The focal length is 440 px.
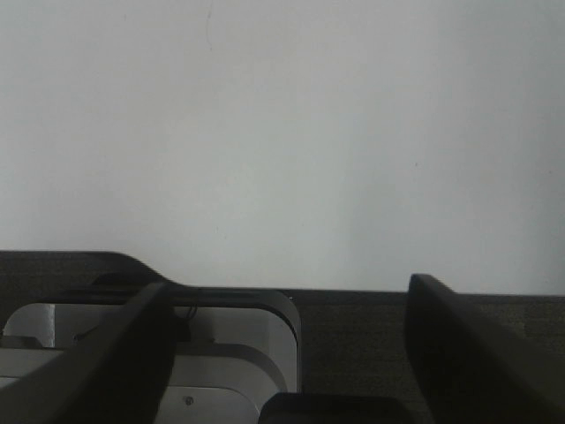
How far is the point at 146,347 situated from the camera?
3.98 inches

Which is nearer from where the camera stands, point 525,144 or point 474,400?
point 474,400

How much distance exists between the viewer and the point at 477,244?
11.16 inches

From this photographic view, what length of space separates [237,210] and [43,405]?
237mm

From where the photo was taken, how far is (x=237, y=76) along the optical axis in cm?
29.8

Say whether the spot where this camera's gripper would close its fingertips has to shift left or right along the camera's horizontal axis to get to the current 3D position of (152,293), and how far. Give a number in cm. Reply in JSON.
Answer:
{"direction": "left", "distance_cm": 3.2}

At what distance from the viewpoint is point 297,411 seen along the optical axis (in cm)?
27.9

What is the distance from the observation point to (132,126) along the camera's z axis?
0.31m

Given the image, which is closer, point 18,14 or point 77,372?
point 77,372

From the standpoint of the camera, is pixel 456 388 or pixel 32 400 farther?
pixel 456 388

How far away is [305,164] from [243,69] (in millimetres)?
77

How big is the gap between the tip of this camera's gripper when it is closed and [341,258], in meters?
0.18

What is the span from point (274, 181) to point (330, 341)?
3.375 feet

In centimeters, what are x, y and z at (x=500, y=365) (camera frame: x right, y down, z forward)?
(3.7, 2.9, 7.6)

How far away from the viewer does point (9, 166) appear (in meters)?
0.32

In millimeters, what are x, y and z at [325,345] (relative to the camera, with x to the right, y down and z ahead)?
(118, 416, 1232)

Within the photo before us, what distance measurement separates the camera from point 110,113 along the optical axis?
0.31 m

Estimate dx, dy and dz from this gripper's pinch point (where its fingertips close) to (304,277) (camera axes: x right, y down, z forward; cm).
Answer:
(1.4, 2.4, 17.7)

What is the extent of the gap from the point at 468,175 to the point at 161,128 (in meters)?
0.21

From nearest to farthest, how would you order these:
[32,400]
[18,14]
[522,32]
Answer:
[32,400] → [522,32] → [18,14]

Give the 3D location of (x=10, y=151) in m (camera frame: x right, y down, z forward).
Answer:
(-0.196, -0.032, 0.320)

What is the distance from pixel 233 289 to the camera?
31.0 centimetres

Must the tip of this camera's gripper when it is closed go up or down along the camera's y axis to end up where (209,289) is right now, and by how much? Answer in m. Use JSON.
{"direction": "down", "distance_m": 0.034}

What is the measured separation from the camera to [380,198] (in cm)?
28.9

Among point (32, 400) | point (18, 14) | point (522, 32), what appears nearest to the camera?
point (32, 400)

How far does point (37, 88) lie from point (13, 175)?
0.211 ft

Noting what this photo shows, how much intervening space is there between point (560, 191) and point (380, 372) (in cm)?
107.5
